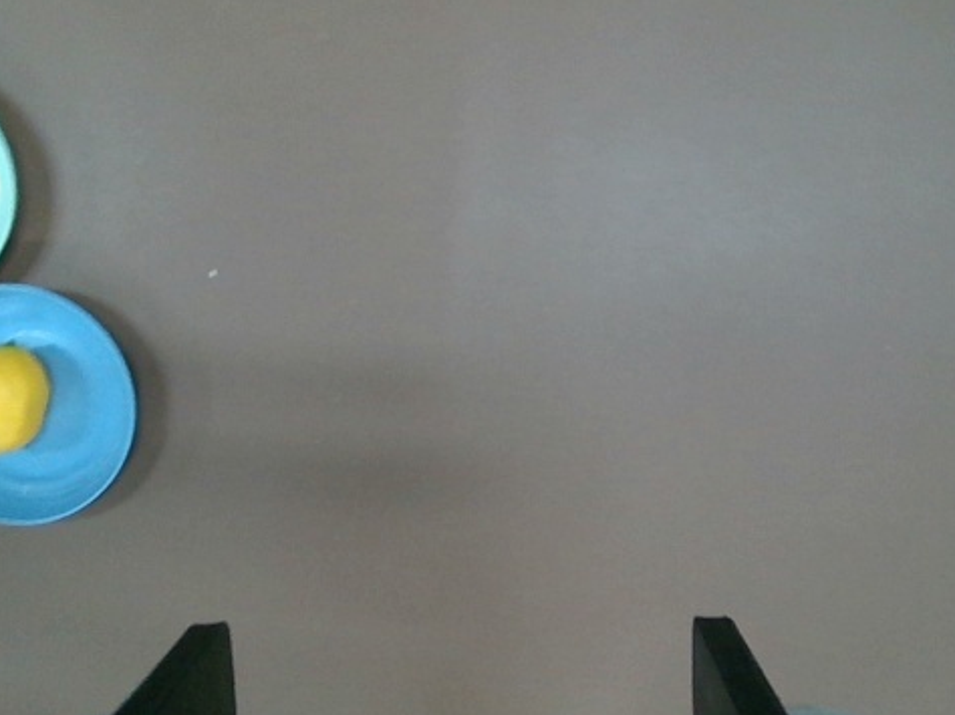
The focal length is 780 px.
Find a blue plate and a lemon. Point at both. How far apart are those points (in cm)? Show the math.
Blue plate: at (77, 458), depth ~ 65.3 cm
Lemon: at (1, 399), depth ~ 59.4 cm
Difference in the image plane ~ 5.9 cm
Depth difference = 65.3 - 59.4 = 5.9 cm
Distance = sqrt(difference in the image plane**2 + depth difference**2) = sqrt(5.9**2 + 5.9**2) = 8.3 cm
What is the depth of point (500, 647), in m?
0.674
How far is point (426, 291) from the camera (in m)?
0.641
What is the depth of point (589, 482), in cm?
65.6
